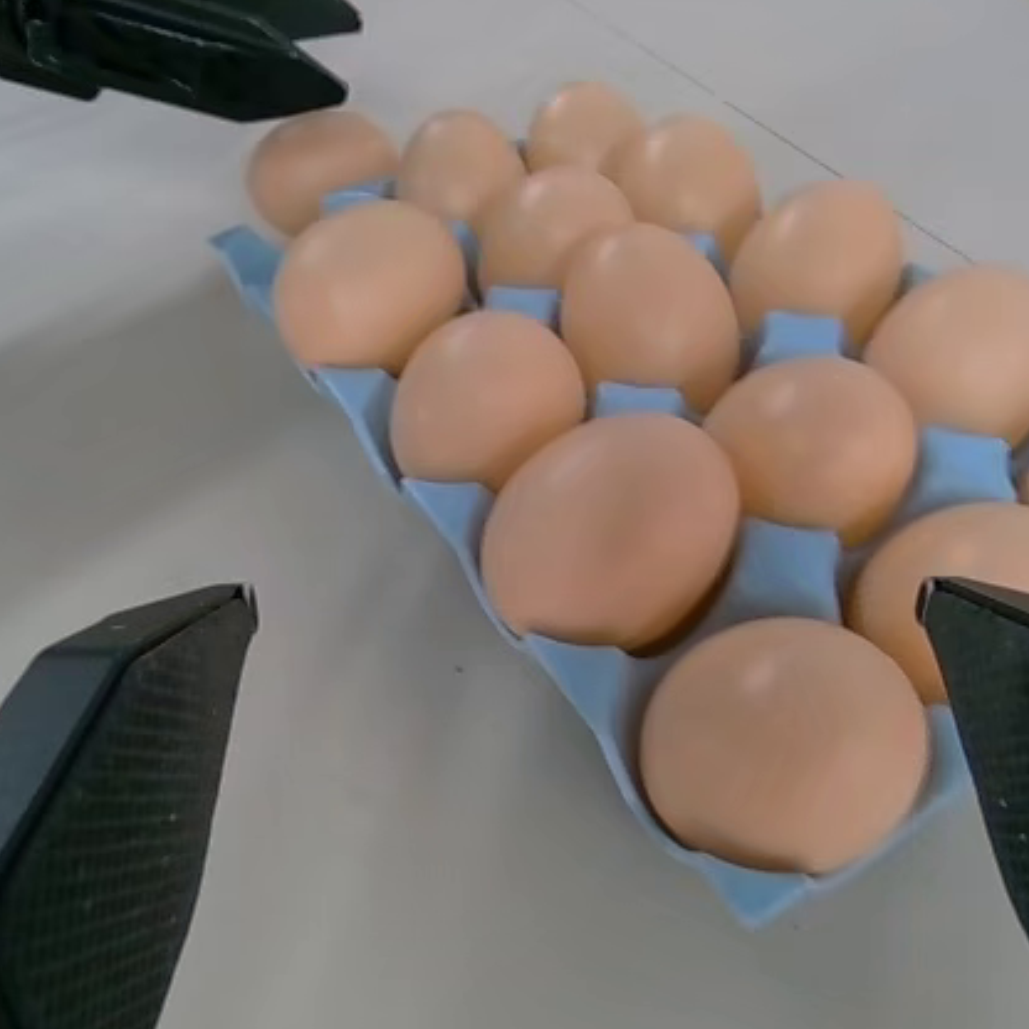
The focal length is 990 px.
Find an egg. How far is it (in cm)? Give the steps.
Location: (609, 537)
Opposite edges: (483, 531), (735, 531)
Size in pixels = 735 - 483 = 252 px
Actual size: about 4.6 cm
Depth = focal length * actual size / size in pixels = 990 * 4.6 / 252 = 18.1 cm
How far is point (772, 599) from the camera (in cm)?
17.3
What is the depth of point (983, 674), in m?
0.09
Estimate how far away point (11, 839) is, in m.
0.06
